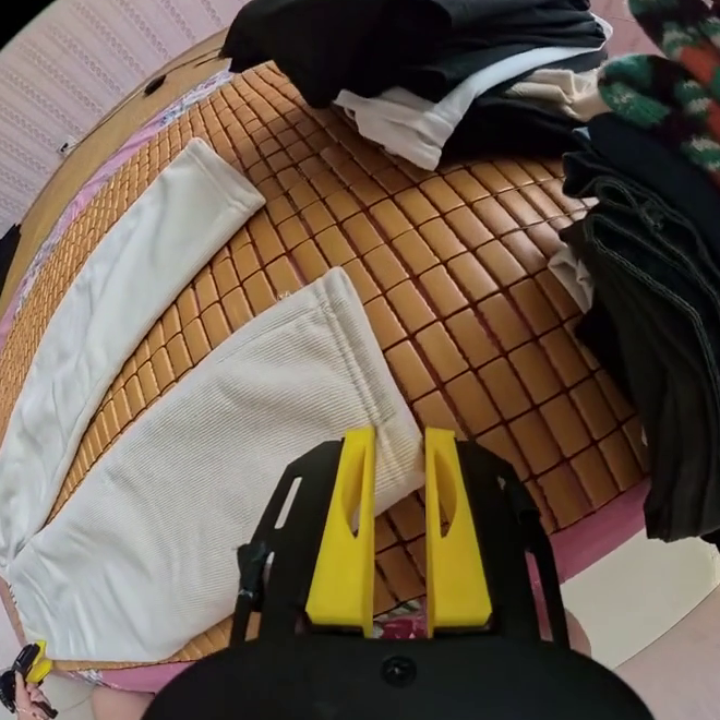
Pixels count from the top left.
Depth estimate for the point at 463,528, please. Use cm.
Maybe 6.7 cm.
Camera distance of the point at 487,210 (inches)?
Estimated at 8.1 in.
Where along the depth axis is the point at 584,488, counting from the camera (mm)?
About 139 mm from the camera.
